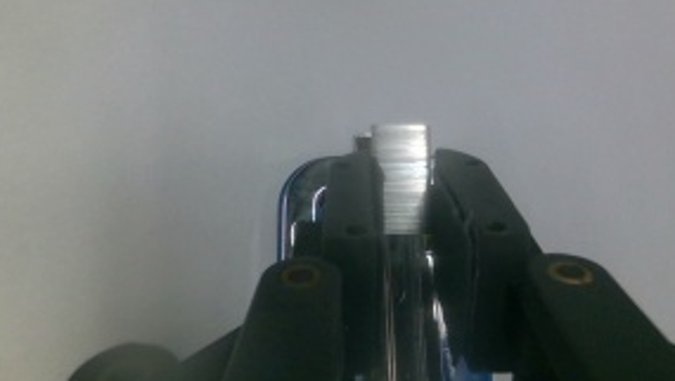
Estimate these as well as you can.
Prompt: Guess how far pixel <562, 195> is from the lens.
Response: 15.4 cm.

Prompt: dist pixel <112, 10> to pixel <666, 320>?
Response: 20.3 cm.

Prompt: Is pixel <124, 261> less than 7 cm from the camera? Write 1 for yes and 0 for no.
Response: 0

